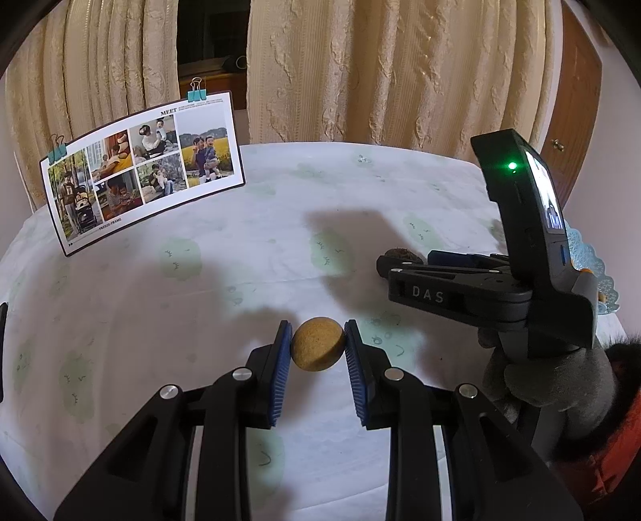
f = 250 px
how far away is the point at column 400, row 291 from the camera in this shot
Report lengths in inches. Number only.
5.8

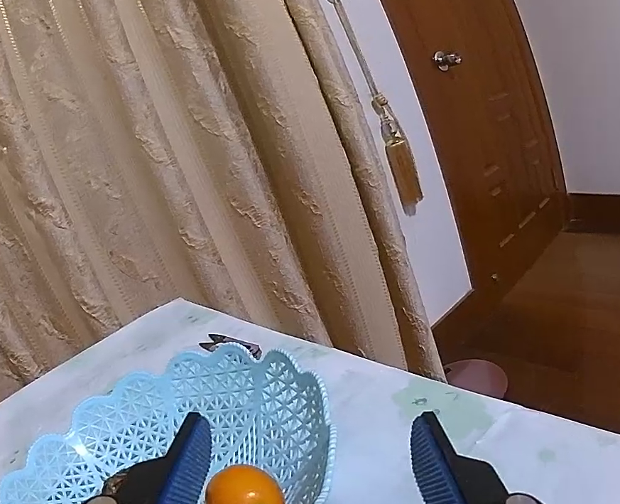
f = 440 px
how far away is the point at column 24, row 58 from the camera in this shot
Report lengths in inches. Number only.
24.9

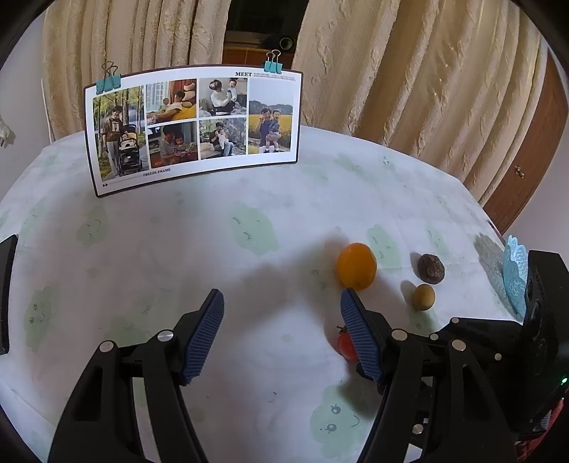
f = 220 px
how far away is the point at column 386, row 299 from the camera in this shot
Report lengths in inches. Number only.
7.5

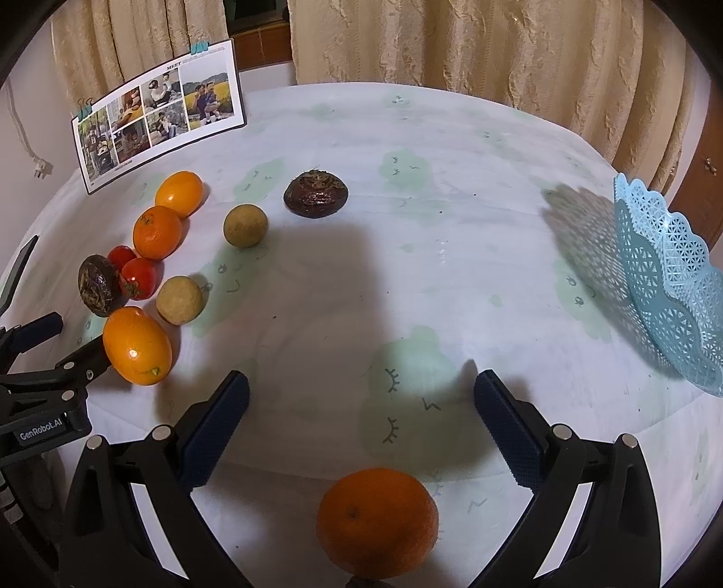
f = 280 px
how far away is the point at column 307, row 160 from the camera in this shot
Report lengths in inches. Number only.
8.9

